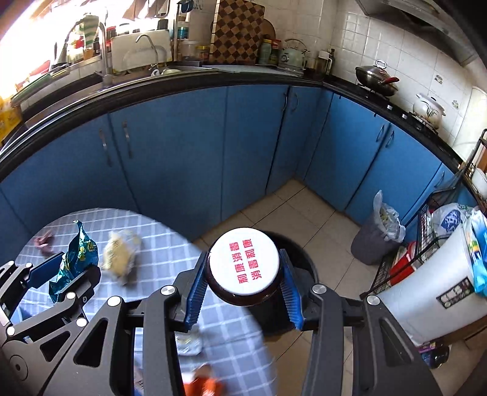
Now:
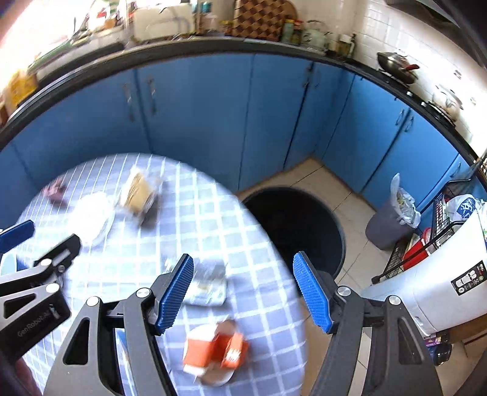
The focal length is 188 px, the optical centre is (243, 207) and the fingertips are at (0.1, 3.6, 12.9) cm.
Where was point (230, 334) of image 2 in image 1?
[207, 376]
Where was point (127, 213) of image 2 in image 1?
[111, 275]
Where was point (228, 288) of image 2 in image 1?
[203, 340]
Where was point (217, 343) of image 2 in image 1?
[195, 385]
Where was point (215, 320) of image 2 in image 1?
[193, 366]
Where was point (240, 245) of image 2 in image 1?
[212, 304]
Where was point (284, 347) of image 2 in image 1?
[254, 385]
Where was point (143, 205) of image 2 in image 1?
[125, 268]
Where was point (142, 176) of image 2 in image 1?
[121, 240]
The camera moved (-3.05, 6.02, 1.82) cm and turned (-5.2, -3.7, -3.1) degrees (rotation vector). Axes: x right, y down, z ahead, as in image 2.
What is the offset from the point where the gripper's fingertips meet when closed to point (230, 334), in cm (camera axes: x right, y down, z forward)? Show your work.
Match in image 1: (207, 376)
Lens distortion: too large to triangulate
Depth by eye ≈ 15.2 cm
Right of the camera ≈ -1.2 cm
Down from the camera ≈ 12.4 cm
From the fingertips = (right, down, depth) - fingertips = (-1.2, 12.4, 15.2) - (0.1, 3.6, 12.9) = (-1.3, 8.8, 2.3) cm
Between the fingers? no
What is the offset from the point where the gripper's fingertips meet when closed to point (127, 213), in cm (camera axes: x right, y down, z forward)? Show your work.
Match in image 1: (111, 275)
Lens distortion: too large to triangulate
Depth by eye ≈ 20.8 cm
Right of the camera ≈ -14.9 cm
Down from the camera ≈ 0.8 cm
From the fingertips = (right, down, depth) - fingertips = (-14.9, 0.8, 20.8) - (0.1, 3.6, 12.9) = (-15.0, -2.8, 7.9) cm
Between the fingers? no
